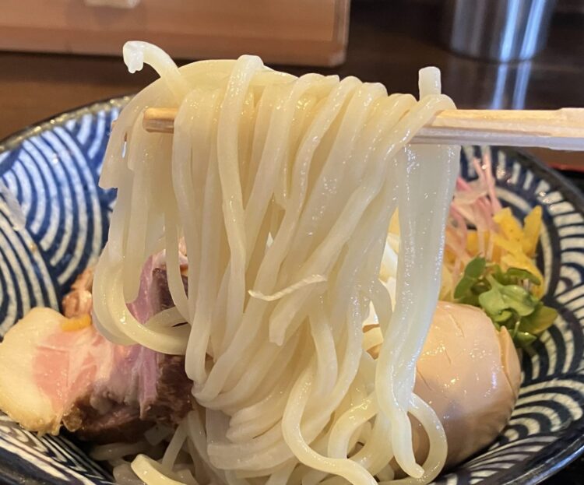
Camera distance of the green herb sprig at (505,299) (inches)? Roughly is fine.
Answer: It's roughly 15 inches from the lens.
